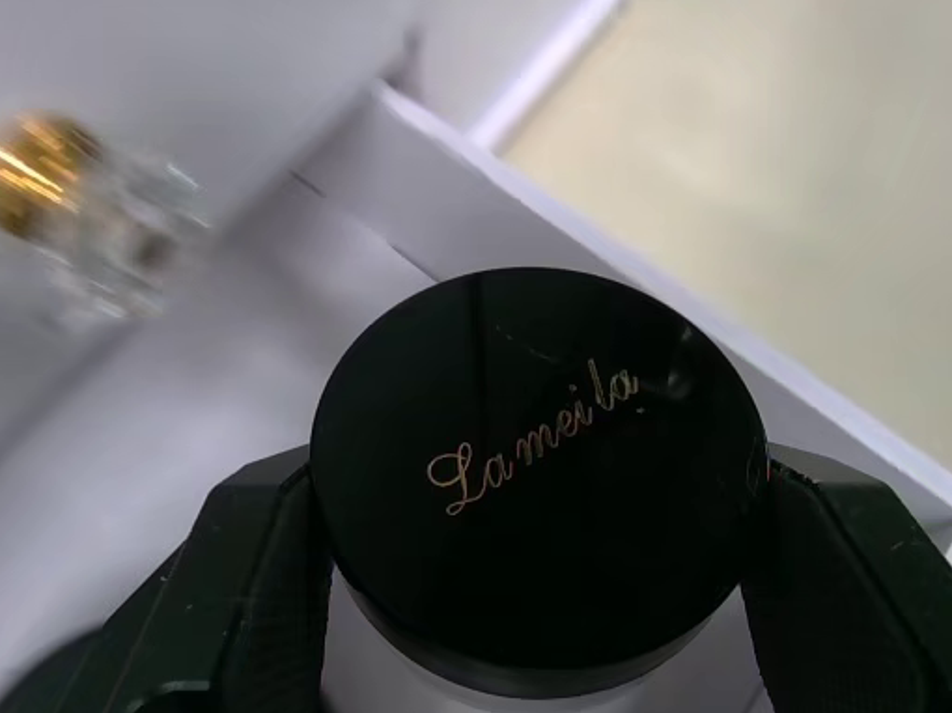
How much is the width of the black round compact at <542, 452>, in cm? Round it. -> 5
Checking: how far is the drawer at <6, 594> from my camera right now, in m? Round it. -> 0.14
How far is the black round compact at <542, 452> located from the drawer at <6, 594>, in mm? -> 114
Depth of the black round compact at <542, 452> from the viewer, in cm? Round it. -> 8
